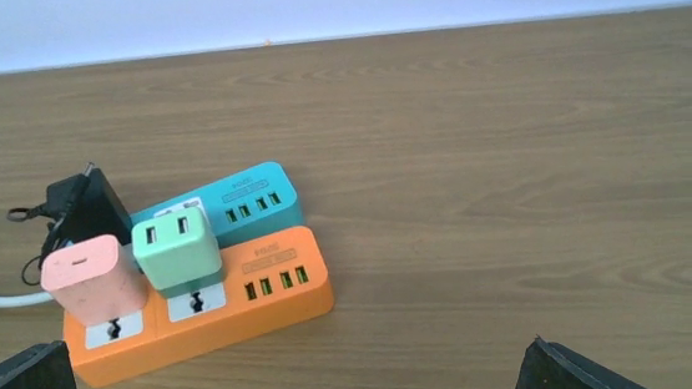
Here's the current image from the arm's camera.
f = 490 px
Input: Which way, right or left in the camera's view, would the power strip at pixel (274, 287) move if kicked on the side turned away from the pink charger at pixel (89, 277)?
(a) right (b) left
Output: (b)
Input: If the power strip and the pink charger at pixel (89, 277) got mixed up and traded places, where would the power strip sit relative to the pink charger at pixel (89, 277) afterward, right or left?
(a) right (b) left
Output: (b)
